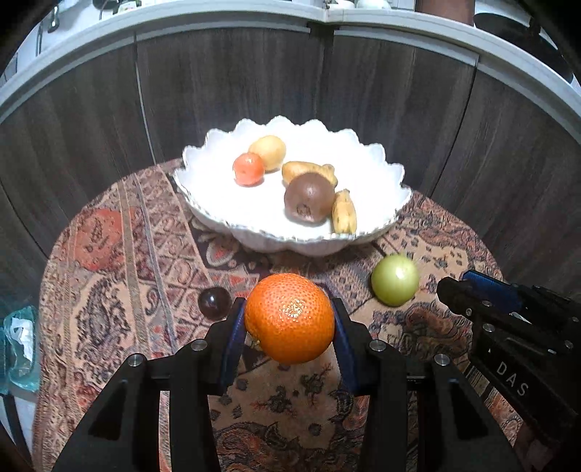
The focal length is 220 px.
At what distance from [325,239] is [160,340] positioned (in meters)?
0.16

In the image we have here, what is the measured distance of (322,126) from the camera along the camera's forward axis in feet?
1.12

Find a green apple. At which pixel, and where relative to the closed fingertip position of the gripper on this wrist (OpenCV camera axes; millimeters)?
(395, 284), offset (95, 0, 49)

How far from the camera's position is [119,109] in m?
0.28

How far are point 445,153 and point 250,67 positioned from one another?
43.8 cm

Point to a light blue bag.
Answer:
(20, 348)

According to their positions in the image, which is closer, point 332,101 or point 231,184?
point 231,184

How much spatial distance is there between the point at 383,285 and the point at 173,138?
1.564 ft

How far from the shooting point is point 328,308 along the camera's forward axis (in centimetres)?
9.8

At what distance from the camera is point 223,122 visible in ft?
1.44

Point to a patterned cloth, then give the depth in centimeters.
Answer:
[120,275], 19.5 centimeters

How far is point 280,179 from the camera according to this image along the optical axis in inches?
12.41

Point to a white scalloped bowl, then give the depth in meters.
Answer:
[384, 225], 0.178 meters

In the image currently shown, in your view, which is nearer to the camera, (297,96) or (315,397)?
(315,397)

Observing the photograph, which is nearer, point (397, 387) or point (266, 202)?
point (397, 387)

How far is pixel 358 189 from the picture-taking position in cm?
29.9

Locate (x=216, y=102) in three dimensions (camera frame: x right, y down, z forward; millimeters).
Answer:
(-154, -311, 395)

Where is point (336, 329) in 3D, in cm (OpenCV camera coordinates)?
(2.2, 3.8, 9.4)

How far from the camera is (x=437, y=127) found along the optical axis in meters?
0.30

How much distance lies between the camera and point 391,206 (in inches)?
9.09

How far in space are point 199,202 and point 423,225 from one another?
29.0 centimetres
